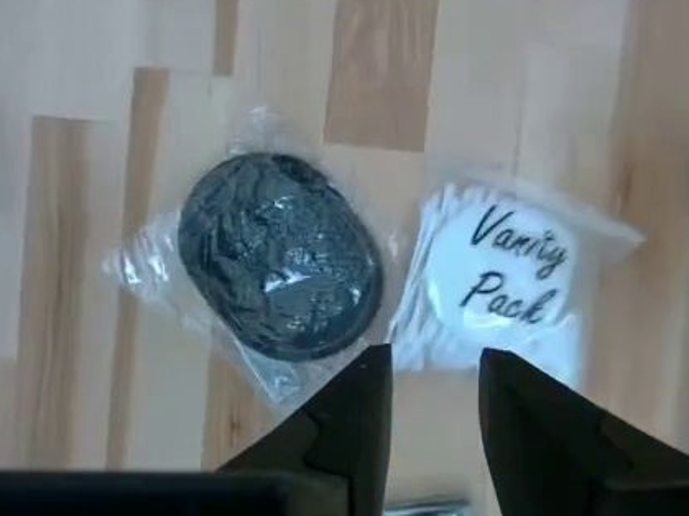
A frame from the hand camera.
[INFO] sensor-to-sachet located at (x=494, y=283) distance (centimetres): 21.7
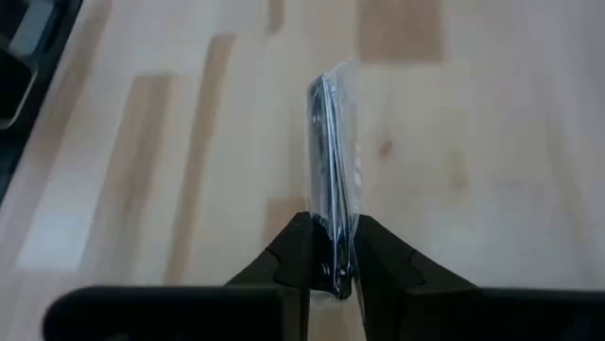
[INFO] sensor-to-surface at (x=433, y=24) distance (centimetres): 16.6
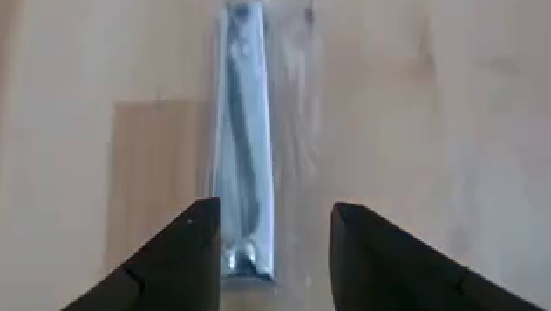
[INFO] sensor-to-silvery packet located at (x=248, y=138) distance (centimetres): 14.8
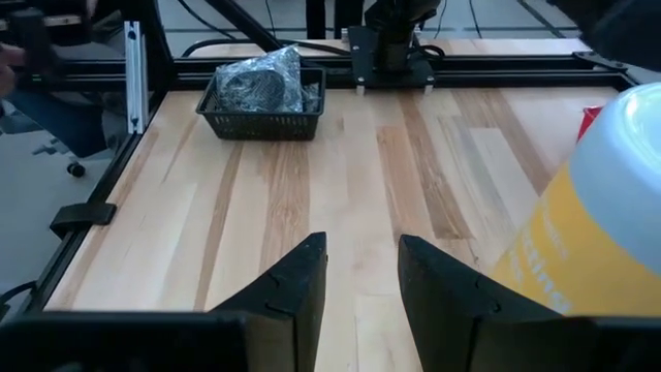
[INFO] sensor-to-black tray located at (x=258, y=126) distance (centimetres): 42.5
